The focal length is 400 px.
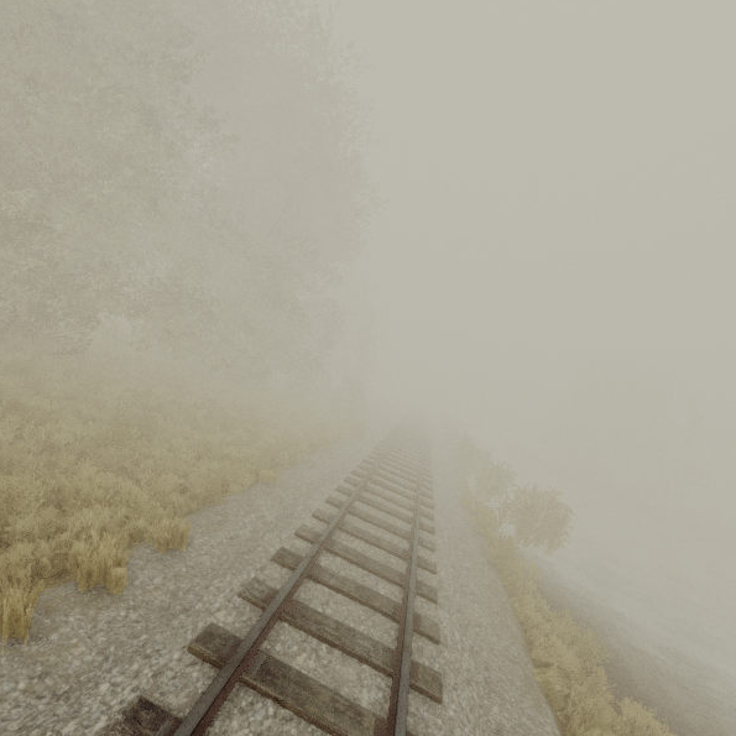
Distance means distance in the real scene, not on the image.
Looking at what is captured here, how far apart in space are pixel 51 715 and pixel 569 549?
17.3m

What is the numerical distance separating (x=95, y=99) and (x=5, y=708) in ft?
45.2

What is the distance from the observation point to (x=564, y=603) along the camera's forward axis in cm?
1024

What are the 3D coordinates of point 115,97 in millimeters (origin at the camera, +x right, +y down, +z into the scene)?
(-6602, -7084, 10058)

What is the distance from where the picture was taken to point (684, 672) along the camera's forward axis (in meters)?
9.13

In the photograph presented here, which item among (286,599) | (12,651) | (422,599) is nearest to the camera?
(12,651)

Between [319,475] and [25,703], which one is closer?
[25,703]

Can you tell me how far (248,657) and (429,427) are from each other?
32.7 m

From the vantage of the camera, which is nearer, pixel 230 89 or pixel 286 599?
pixel 286 599

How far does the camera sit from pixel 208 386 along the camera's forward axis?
18.3 meters

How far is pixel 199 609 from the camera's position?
4.27 metres

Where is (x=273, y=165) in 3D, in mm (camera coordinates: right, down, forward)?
(-4741, -10206, 19583)

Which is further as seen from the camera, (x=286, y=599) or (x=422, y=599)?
(x=422, y=599)

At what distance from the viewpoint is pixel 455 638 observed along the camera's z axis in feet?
18.3

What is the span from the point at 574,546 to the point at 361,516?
12.9 metres

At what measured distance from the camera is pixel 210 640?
3.84 meters

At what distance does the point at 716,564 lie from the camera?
27.3m

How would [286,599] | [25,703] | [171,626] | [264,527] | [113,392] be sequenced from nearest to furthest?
[25,703]
[171,626]
[286,599]
[264,527]
[113,392]
